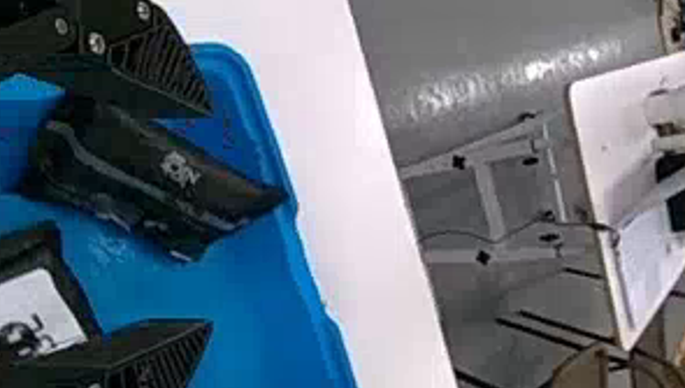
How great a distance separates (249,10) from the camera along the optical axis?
0.434 m

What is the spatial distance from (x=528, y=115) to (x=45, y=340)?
2.266m

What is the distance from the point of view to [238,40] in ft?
1.386

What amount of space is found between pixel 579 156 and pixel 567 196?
163.5 centimetres

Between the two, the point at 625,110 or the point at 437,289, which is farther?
the point at 437,289

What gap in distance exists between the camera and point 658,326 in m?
1.819

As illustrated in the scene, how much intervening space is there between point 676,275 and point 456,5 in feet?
4.246

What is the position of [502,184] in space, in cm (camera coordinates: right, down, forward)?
(66.2, -3.8, 202.9)

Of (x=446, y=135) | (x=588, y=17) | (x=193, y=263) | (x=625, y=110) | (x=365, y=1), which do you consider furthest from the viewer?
(x=588, y=17)

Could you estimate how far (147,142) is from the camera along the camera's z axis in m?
0.287

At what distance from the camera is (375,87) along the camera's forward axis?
1.658 m

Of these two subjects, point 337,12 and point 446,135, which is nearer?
point 337,12

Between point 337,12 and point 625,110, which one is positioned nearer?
point 337,12

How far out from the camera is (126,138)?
0.925 feet

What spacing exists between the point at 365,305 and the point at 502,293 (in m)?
1.676

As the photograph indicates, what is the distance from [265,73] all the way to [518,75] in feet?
6.813

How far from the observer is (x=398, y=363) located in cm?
50.3

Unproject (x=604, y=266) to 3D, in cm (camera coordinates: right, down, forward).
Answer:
(55.2, 15.1, 100.8)

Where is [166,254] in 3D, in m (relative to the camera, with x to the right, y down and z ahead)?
(-0.122, 0.043, 0.359)

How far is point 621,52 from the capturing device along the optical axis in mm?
3139

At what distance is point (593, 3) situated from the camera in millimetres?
2916

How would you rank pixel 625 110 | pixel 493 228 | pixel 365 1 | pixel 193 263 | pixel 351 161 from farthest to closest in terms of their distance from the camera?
1. pixel 365 1
2. pixel 493 228
3. pixel 625 110
4. pixel 351 161
5. pixel 193 263

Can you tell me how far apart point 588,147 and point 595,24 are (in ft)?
7.630
